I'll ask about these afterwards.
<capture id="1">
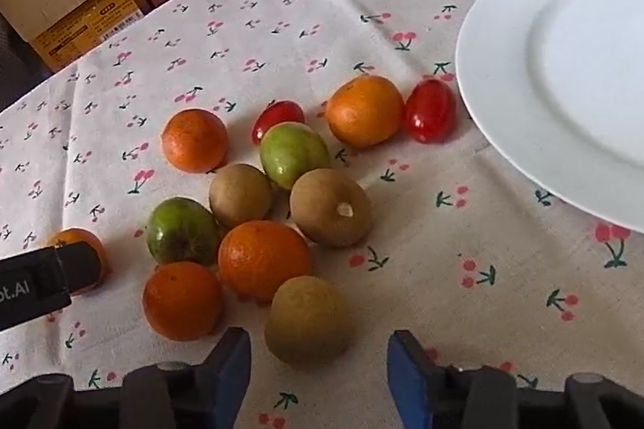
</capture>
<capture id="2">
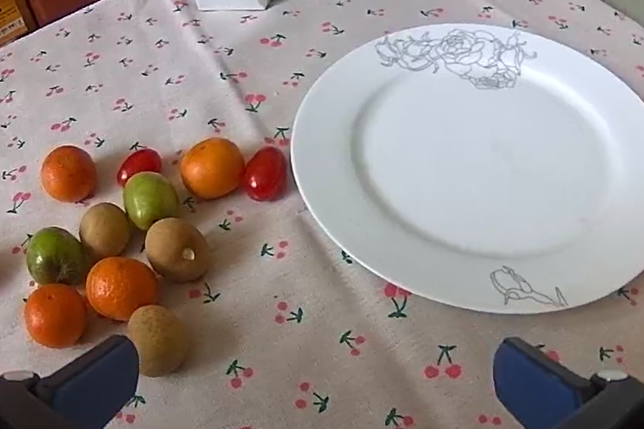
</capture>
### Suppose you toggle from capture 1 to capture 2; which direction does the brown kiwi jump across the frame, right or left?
Left.

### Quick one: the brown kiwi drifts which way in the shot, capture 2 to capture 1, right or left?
Right.

